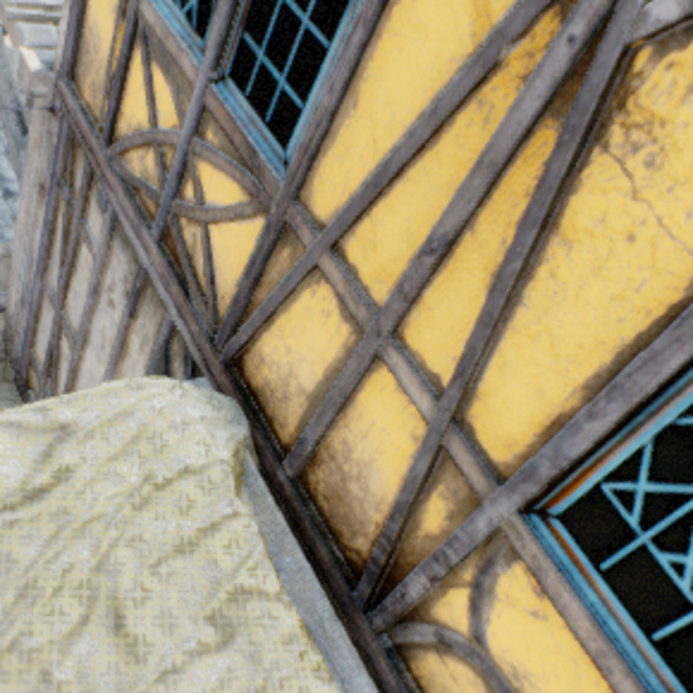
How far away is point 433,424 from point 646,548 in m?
0.75

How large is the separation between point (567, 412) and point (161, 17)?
8.81 feet

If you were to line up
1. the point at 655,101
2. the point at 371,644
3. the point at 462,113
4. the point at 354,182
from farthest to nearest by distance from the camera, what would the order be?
the point at 371,644
the point at 354,182
the point at 462,113
the point at 655,101

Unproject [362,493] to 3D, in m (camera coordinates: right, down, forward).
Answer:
(0.04, 0.57, 2.97)

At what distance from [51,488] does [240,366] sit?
109 centimetres

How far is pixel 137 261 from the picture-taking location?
4.32 m

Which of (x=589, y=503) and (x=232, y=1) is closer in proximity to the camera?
(x=589, y=503)

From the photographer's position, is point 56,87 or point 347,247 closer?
point 347,247

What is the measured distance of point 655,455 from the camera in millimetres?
2036

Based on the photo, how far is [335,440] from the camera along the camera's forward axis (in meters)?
3.05

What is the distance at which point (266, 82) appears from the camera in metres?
3.07

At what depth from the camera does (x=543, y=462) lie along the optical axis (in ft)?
7.40

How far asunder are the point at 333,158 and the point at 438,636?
5.77ft

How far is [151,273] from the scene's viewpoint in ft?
13.4

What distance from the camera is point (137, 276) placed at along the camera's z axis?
4265 mm

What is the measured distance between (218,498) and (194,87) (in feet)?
6.07

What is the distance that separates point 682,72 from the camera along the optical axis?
186 cm

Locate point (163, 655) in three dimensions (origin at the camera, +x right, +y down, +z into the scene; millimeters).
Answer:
(-630, 1054, 2510)

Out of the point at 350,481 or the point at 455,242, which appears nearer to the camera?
the point at 455,242

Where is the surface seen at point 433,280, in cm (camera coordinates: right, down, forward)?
(26, -21, 253)

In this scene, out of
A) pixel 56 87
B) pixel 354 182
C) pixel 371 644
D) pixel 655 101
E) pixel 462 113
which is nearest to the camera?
pixel 655 101

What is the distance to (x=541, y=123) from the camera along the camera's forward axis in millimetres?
2155

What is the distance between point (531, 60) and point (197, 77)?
70.3 inches
